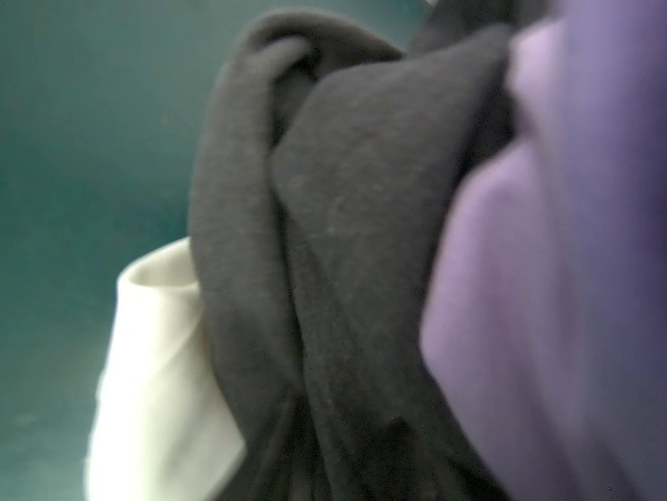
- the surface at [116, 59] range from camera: 11.9 cm
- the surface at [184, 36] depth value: 13.3 cm
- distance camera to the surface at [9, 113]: 10.2 cm
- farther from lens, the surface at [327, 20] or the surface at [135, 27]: The surface at [135, 27]
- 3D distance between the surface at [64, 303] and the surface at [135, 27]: 11.1 cm
